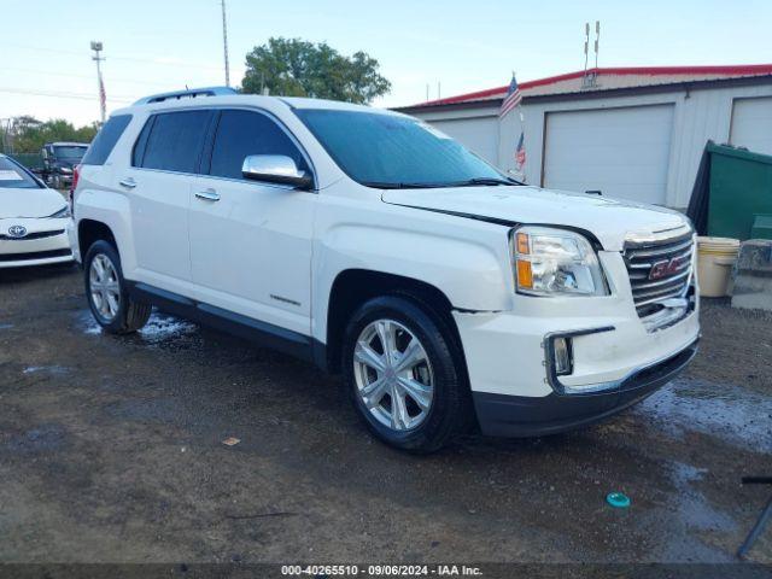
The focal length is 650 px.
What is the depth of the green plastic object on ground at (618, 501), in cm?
298.2
